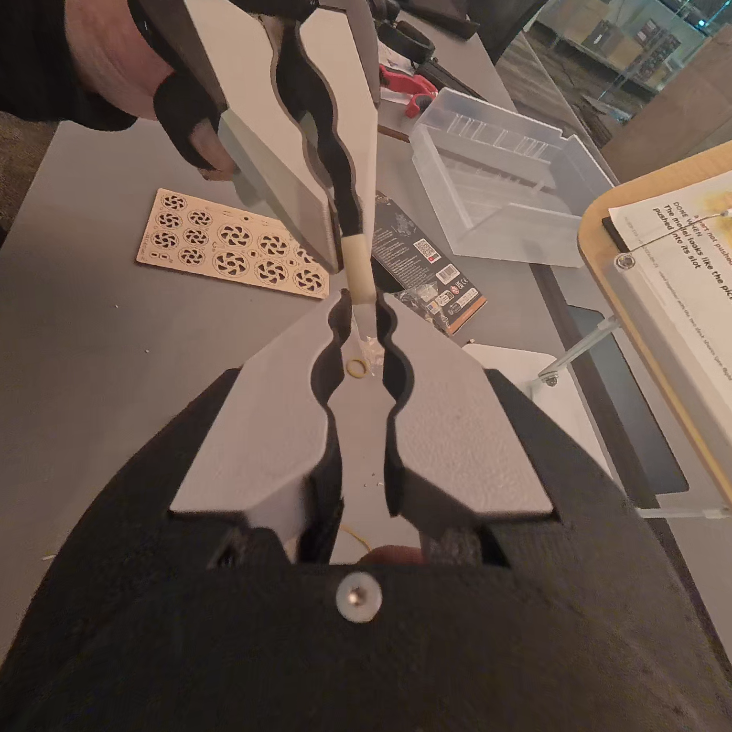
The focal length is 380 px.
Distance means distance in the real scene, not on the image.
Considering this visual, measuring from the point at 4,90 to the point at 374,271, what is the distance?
0.297 m

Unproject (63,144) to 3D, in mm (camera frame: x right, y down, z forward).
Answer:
(-270, -201, 325)

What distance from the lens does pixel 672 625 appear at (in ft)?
0.179

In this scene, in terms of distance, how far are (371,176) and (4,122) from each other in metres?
1.527

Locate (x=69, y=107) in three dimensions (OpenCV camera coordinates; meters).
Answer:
(-0.164, -0.145, 0.199)

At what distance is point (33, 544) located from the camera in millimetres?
218

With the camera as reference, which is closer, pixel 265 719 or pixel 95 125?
pixel 265 719

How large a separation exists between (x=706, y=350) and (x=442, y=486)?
0.279m

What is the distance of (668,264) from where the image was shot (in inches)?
10.77

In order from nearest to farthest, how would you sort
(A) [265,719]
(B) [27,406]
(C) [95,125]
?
(A) [265,719], (C) [95,125], (B) [27,406]

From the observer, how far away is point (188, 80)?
0.118 metres

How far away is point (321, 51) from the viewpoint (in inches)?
5.41

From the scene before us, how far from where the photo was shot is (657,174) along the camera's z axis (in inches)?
11.73

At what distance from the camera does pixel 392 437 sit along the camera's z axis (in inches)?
3.10

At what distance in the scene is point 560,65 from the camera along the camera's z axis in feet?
12.601

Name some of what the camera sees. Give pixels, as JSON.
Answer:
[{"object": "tiny yellow rubber band", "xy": [356, 367]}]

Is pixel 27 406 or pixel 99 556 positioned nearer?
pixel 99 556

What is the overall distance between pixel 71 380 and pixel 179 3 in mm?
233
